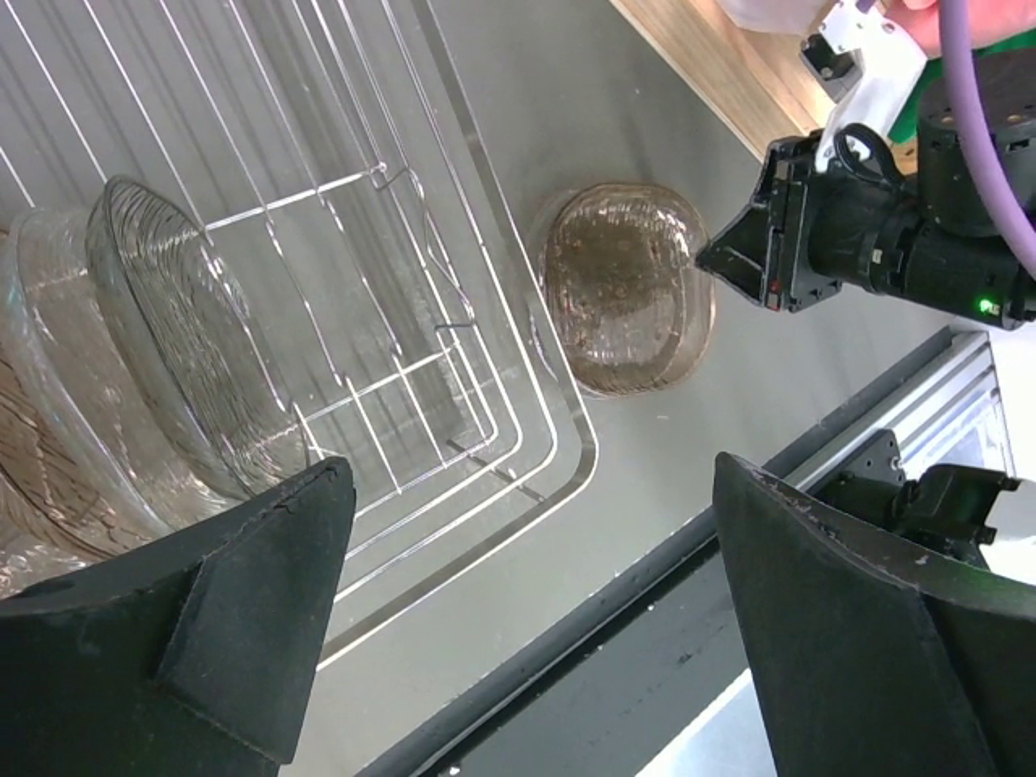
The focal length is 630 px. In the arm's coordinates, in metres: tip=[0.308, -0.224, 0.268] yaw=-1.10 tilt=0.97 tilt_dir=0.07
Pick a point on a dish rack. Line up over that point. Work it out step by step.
Dish rack: at (303, 125)
Where the gripper would land: (322, 420)
Offset right in the image ≈ -0.013 m
Offset up in the image ≈ 0.167 m
Image right, in the arm's axes = (cos(yaw), sin(yaw)) = (cos(-1.10), sin(-1.10)) = (0.454, -0.891)
Image up, in the arm's axes = (-sin(yaw), cos(yaw)) = (0.891, 0.454)
Move = offset right × image right + offset up × image up = -0.013 × (0.454, -0.891) + 0.167 × (0.891, 0.454) = (0.143, 0.087) m
New position = tip + move = (0.308, -0.224) + (0.143, 0.087) = (0.451, -0.137) m
Distance to move = √(0.143² + 0.087²) = 0.167 m
Lined up before moving (within 0.02 m)? 0.167 ≥ 0.02, so no
